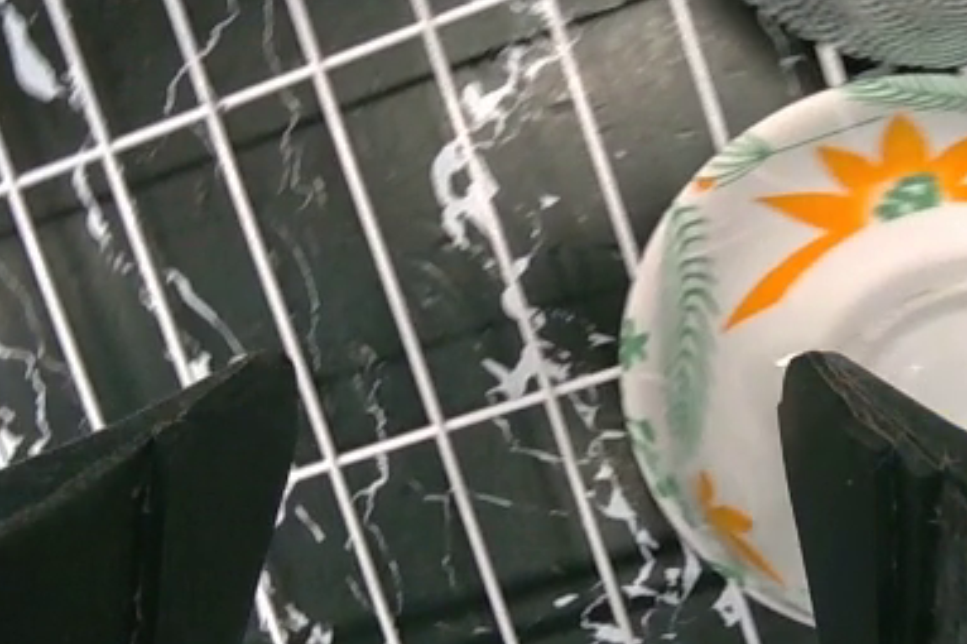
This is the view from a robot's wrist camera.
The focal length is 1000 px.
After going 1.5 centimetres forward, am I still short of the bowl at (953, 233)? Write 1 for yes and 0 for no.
1
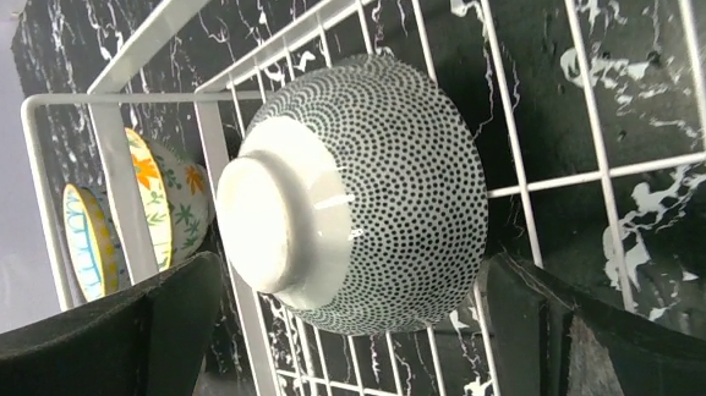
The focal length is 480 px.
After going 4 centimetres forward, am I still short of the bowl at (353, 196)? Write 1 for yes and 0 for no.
0
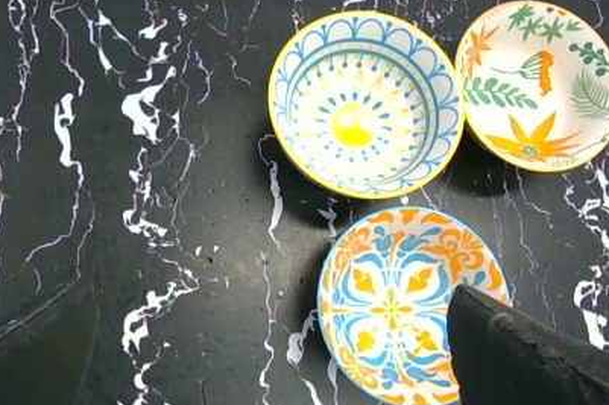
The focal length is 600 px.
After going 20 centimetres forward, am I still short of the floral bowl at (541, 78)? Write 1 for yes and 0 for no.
1
